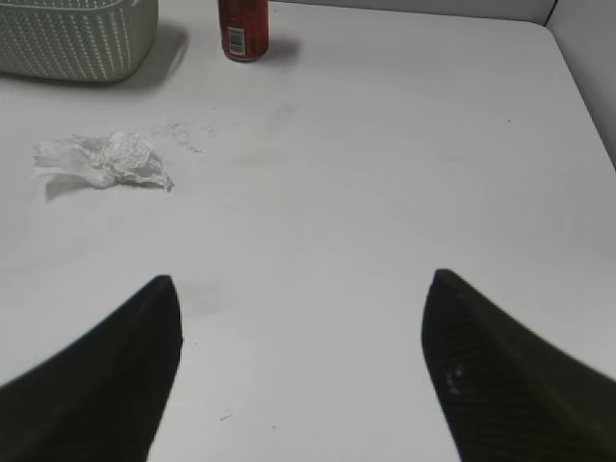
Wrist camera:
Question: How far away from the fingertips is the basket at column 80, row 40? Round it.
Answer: Roughly 17 in

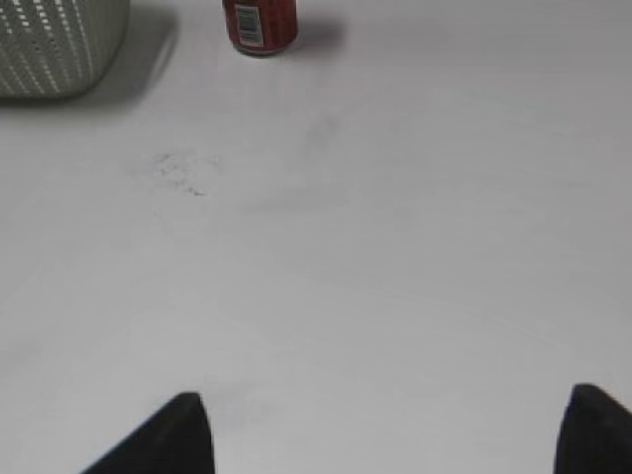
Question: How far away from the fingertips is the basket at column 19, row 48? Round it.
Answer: Roughly 17 in

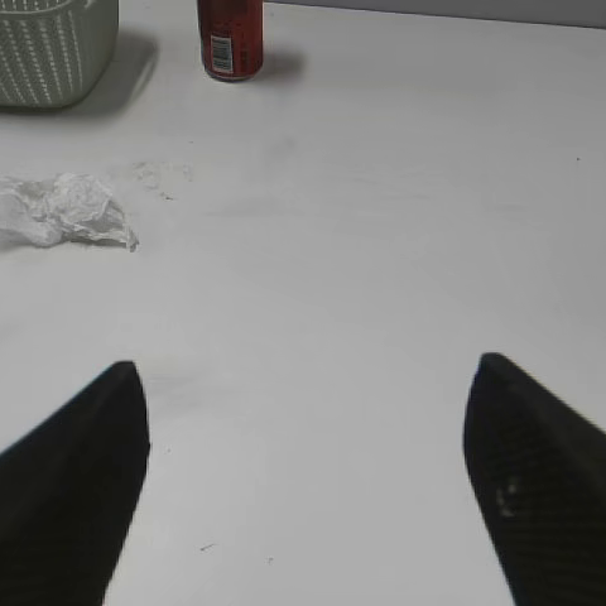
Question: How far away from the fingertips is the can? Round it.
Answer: Roughly 18 in

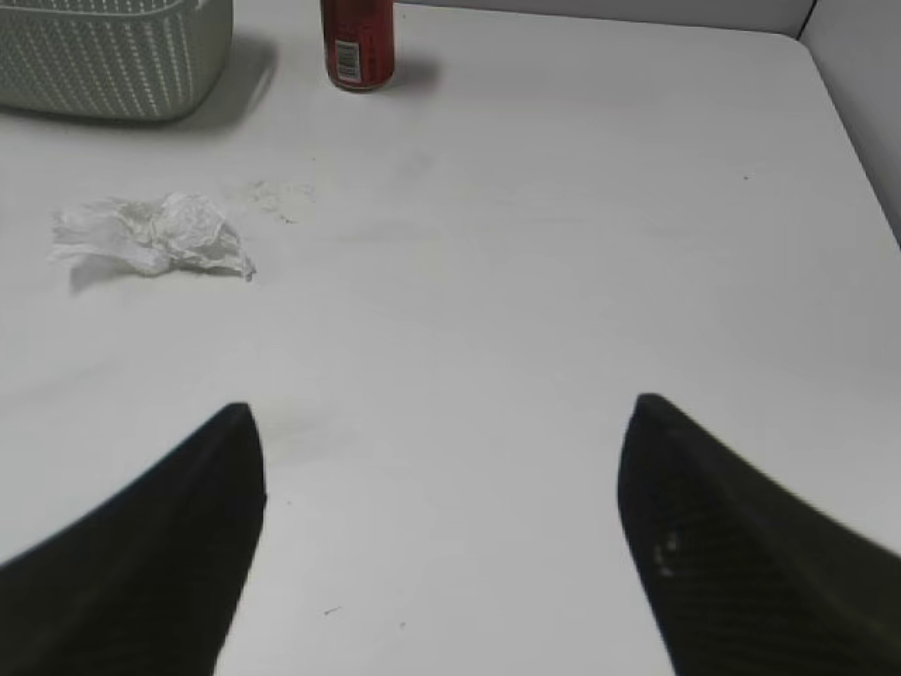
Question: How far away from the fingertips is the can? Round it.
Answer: Roughly 18 in

